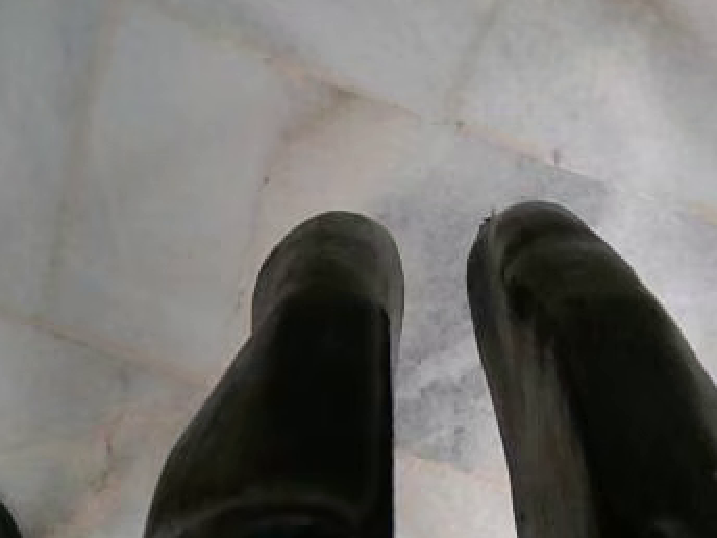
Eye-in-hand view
Does point (511, 107) sit beyond the 40 centimeters mark from the camera? Answer: Yes.
Estimate the camera's range to point (651, 242). (Unit: centimeters) Answer: 65.2
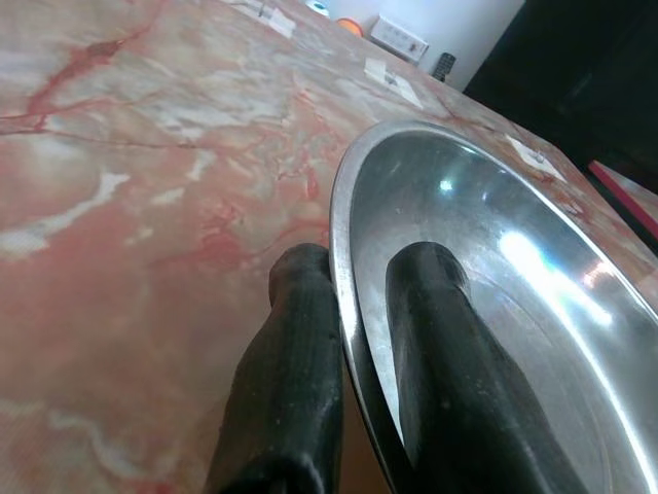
Does point (149, 116) sit beyond the 40 centimeters mark from the camera? Answer: No.
Estimate the camera's range to point (642, 376). (Unit: centimeters) Answer: 19.0
